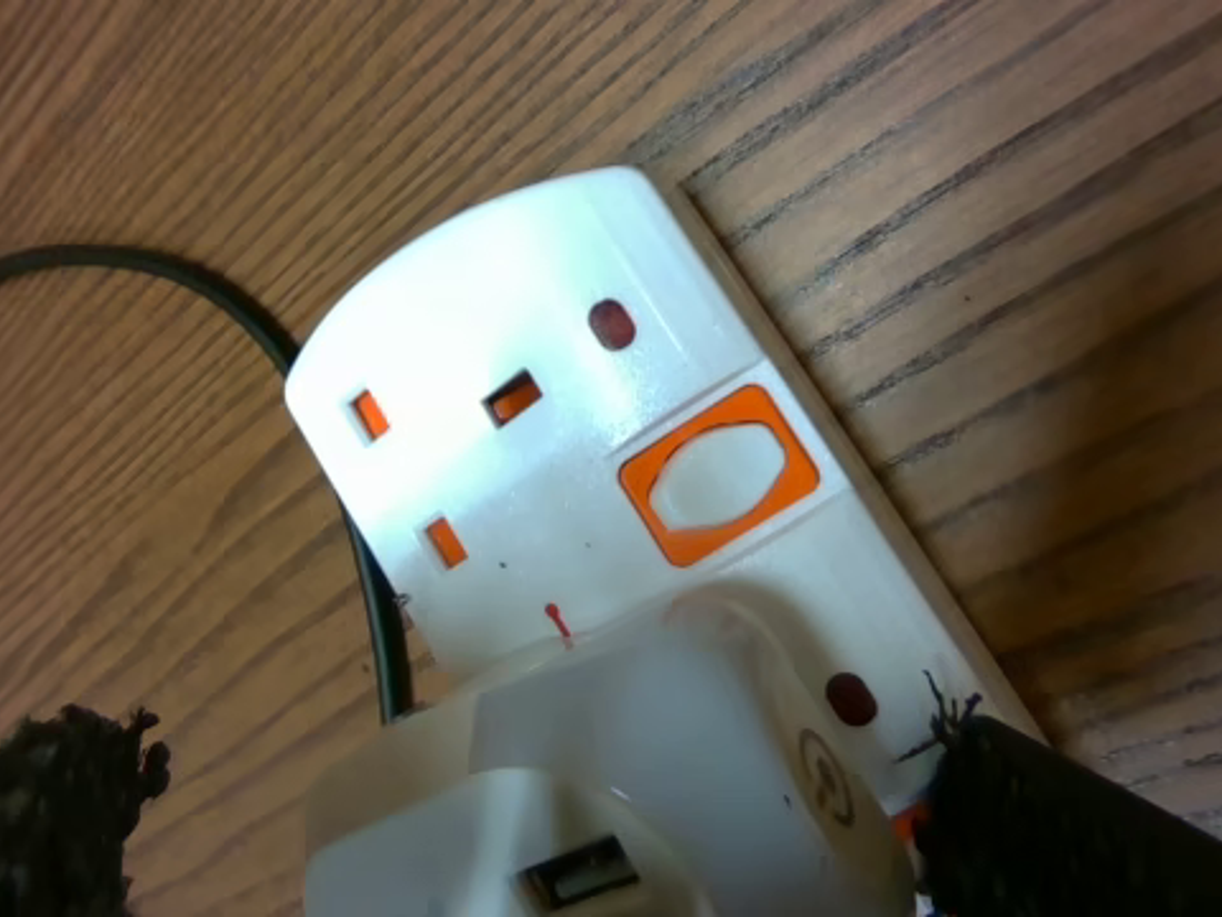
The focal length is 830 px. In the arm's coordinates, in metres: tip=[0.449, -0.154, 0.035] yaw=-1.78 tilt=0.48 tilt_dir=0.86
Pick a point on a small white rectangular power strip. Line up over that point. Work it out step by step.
Small white rectangular power strip: pixel (579, 436)
Spot straight below the gripper: (540, 758)
Gap right in the picture ≈ -0.004 m
Gap up in the picture ≈ 0.034 m
Picture right, in the arm's axes = (cos(yaw), sin(yaw)) = (cos(-1.78), sin(-1.78)) = (-0.208, -0.978)
Picture up, in the arm's axes = (-sin(yaw), cos(yaw)) = (0.978, -0.208)
Move = gap right × picture right + gap up × picture up = -0.004 × (-0.208, -0.978) + 0.034 × (0.978, -0.208) = (0.034, -0.003) m
Target = tip + move = (0.449, -0.154) + (0.034, -0.003) = (0.483, -0.157) m
Length of the move = √(0.034² + (-0.003)²) = 0.034 m
Lined up before the move (within 0.02 m)? 0.034 ≥ 0.02, so no
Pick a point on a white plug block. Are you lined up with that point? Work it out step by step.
White plug block: pixel (602, 762)
Spot straight below the gripper: (540, 758)
Gap right in the picture ≈ 0.011 m
Gap up in the picture ≈ 0.009 m
Picture right, in the arm's axes = (cos(yaw), sin(yaw)) = (cos(-1.78), sin(-1.78)) = (-0.208, -0.978)
Picture up, in the arm's axes = (-sin(yaw), cos(yaw)) = (0.978, -0.208)
Move = gap right × picture right + gap up × picture up = 0.011 × (-0.208, -0.978) + 0.009 × (0.978, -0.208) = (0.007, -0.013) m
Target = tip + move = (0.449, -0.154) + (0.007, -0.013) = (0.456, -0.167) m
Length of the move = √(0.007² + (-0.013)²) = 0.015 m
Lined up (within 0.02 m)? 0.015 < 0.02, so yes
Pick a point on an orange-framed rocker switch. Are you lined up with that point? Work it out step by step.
Orange-framed rocker switch: pixel (706, 472)
Spot straight below the gripper: (540, 758)
Gap right in the picture ≈ 0.013 m
Gap up in the picture ≈ 0.030 m
Picture right, in the arm's axes = (cos(yaw), sin(yaw)) = (cos(-1.78), sin(-1.78)) = (-0.208, -0.978)
Picture up, in the arm's axes = (-sin(yaw), cos(yaw)) = (0.978, -0.208)
Move = gap right × picture right + gap up × picture up = 0.013 × (-0.208, -0.978) + 0.030 × (0.978, -0.208) = (0.027, -0.019) m
Target = tip + move = (0.449, -0.154) + (0.027, -0.019) = (0.476, -0.173) m
Length of the move = √(0.027² + (-0.019)²) = 0.033 m
Lined up (within 0.02 m)? 0.033 ≥ 0.02, so no
